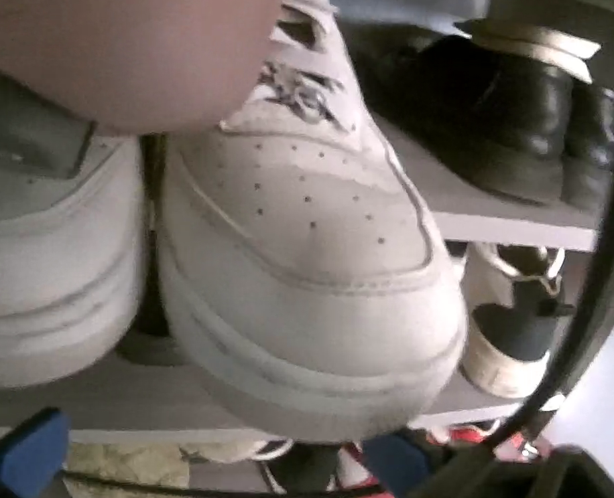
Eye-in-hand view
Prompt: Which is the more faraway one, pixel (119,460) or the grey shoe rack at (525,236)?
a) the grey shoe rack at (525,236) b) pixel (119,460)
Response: b) pixel (119,460)

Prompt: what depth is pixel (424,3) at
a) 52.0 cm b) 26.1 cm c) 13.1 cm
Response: a) 52.0 cm

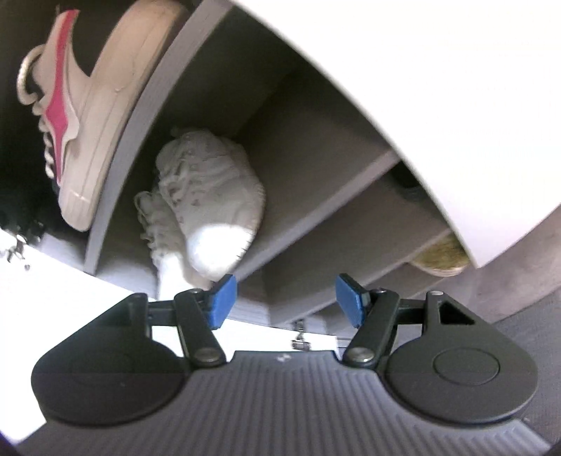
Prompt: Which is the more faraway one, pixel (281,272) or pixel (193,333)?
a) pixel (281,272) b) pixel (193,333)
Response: a) pixel (281,272)

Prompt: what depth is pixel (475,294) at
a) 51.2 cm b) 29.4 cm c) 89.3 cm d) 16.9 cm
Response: a) 51.2 cm

